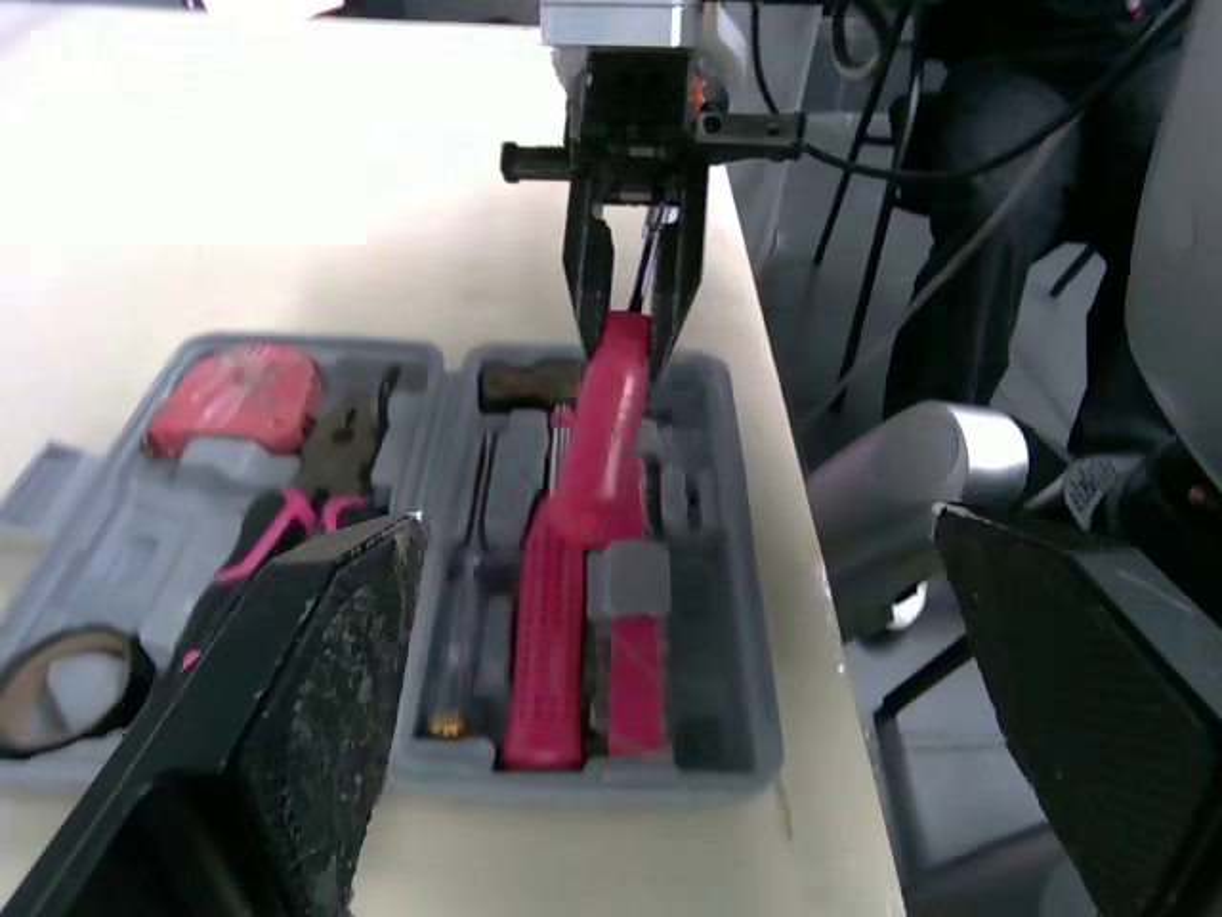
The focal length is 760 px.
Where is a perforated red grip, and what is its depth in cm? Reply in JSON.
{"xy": [613, 400], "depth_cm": 23.9}
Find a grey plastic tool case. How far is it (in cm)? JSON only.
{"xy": [142, 530], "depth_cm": 26.8}
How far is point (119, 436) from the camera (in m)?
0.294
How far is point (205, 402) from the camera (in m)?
0.306
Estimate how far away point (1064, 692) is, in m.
0.075
